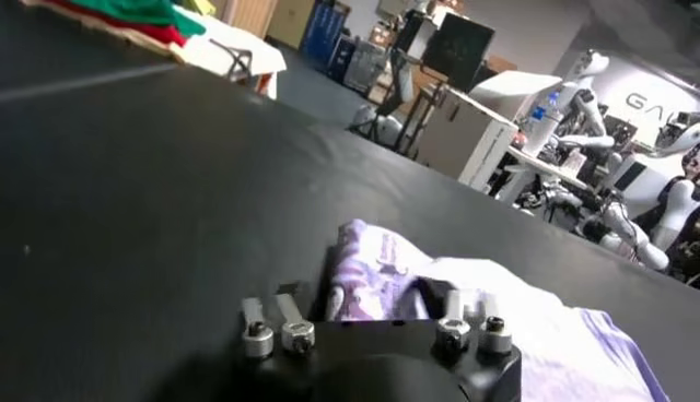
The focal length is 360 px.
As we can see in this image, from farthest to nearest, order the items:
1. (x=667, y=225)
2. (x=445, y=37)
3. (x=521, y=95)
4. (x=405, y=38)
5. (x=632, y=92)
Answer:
(x=632, y=92), (x=405, y=38), (x=521, y=95), (x=445, y=37), (x=667, y=225)

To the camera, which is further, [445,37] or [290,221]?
[445,37]

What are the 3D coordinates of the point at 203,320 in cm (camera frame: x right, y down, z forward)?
(-7.5, 6.0, 18.2)

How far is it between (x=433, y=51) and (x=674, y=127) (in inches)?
49.72

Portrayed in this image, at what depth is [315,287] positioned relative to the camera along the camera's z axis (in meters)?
0.239

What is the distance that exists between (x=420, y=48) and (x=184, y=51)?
9.122ft

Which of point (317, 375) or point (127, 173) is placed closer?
point (317, 375)

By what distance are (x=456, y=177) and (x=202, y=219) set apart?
1244 mm

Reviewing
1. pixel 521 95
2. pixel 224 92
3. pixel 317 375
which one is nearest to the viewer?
pixel 317 375

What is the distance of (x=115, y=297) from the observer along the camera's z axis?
0.171 m

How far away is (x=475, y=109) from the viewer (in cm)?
142.0

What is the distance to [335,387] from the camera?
0.427 feet

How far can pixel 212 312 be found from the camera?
0.188 m

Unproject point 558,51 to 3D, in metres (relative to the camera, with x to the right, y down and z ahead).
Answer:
(3.581, -2.592, 6.136)

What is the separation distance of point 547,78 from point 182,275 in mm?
2691

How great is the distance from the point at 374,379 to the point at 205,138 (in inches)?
12.09

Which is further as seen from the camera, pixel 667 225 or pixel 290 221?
pixel 667 225

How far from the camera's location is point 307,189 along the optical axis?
0.362 meters

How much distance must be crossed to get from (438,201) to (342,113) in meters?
3.941

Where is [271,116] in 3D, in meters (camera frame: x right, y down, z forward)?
(-0.111, -0.122, 0.508)

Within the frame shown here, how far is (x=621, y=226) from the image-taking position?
5.228ft

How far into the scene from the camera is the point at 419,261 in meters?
0.262

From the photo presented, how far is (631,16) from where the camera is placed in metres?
5.648
